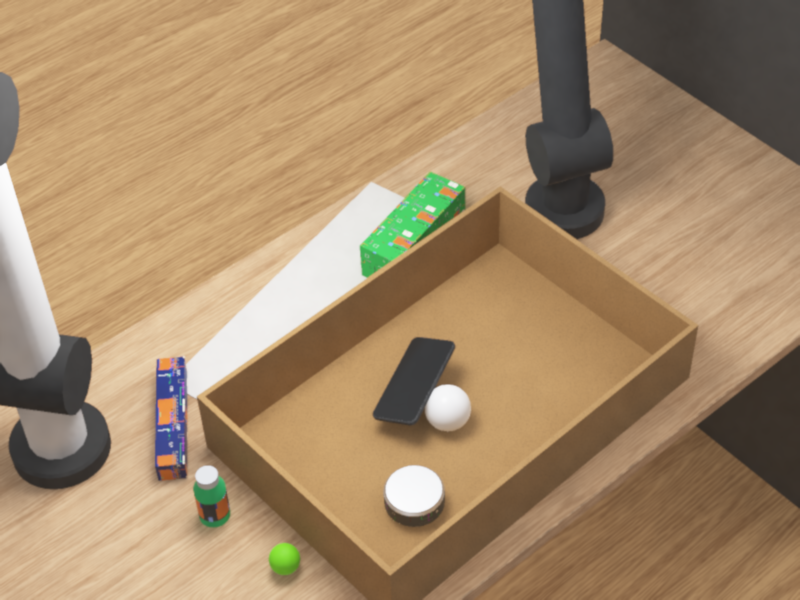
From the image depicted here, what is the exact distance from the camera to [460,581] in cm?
208.6

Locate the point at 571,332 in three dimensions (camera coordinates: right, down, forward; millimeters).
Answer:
(263, 50, 2369)

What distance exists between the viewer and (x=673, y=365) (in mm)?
2237

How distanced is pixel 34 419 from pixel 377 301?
1.766ft

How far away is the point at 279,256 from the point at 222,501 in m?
0.513

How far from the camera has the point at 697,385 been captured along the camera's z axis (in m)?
2.298

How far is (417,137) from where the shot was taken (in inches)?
153.61

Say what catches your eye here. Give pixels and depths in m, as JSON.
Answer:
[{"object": "box", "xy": [412, 221], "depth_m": 2.440}]

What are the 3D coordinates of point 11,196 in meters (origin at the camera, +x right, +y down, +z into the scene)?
(-0.465, -0.124, 1.854)

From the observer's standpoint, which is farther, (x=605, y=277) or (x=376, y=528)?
(x=605, y=277)

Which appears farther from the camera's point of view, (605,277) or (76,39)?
(76,39)

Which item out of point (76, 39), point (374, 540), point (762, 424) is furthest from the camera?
point (76, 39)

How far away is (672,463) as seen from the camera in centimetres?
321.4

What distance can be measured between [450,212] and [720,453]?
1.056 metres

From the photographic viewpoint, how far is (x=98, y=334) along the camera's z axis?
349.4 centimetres

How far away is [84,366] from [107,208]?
1.689 metres

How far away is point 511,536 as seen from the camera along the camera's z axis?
2132 mm

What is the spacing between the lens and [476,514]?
204.0cm
